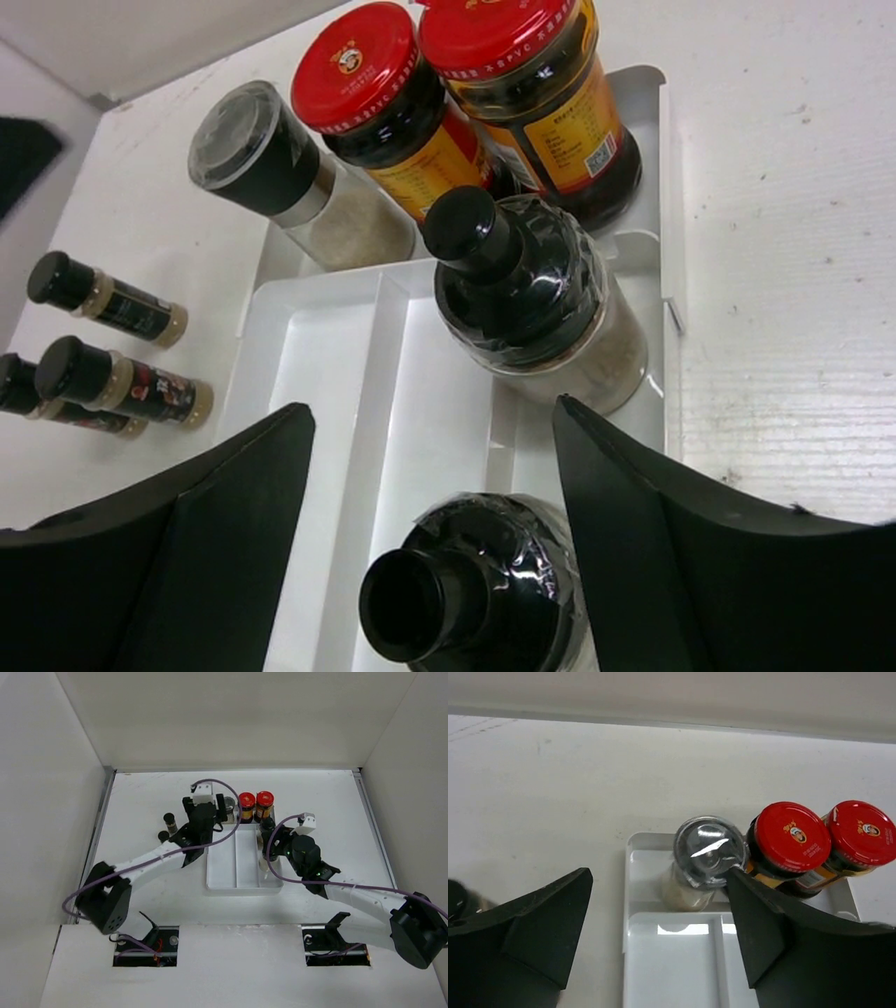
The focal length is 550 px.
which nearer the surface at [558, 163] or the black-capped jar at [470, 595]	black-capped jar at [470, 595]
the surface at [433, 647] observed depth (centimeters)	12.5
depth of the surface at [42, 192] (centimeters)	71.8
the surface at [697, 650] observed depth (centimeters)	6.7
the surface at [249, 92] depth value (centimeters)	27.5
depth reading for the surface at [656, 28] (centimeters)	33.8
measured depth of the surface at [757, 43] (centimeters)	30.1
direct distance the surface at [42, 192]–the surface at [433, 647] (centimeters)	84.1
